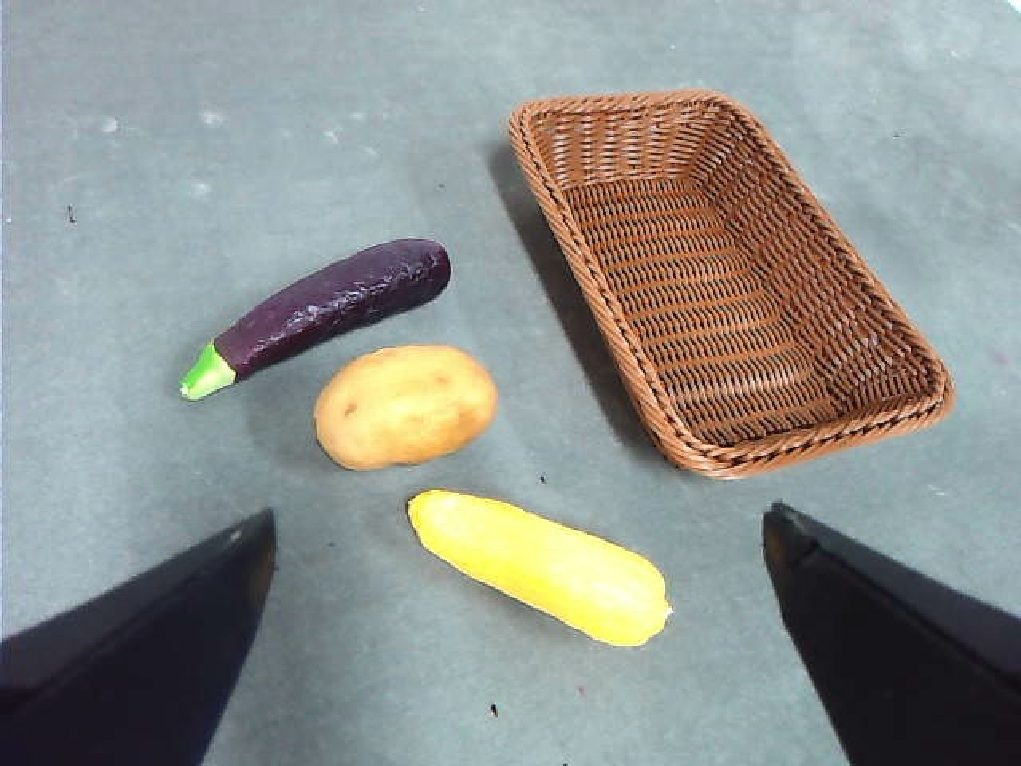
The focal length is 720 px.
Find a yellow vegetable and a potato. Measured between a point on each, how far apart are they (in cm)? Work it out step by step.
Yellow vegetable: pixel (538, 565), depth ≈ 34.0 cm
Potato: pixel (406, 406), depth ≈ 35.9 cm
Offset in the image plane ≈ 9.9 cm
Depth offset = 35.9 − 34.0 = 1.9 cm
Total distance = √(offset in the image plane² + depth offset²) = √(9.9² + 1.9²) = 10.1 cm
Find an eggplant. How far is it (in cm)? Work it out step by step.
Location: (326, 304)
Edges: (194, 362), (447, 254)
Apparent span = √((447 − 194)² + (362 − 254)²) = 275 px
Actual span ≈ 15.9 cm
Depth = focal length × actual span ÷ apparent span = 720 × 15.9 ÷ 275 = 41.6 cm
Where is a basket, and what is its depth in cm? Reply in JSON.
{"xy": [728, 273], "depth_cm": 52.5}
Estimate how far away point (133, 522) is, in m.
0.353
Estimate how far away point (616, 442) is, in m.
0.436
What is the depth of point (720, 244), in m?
0.542
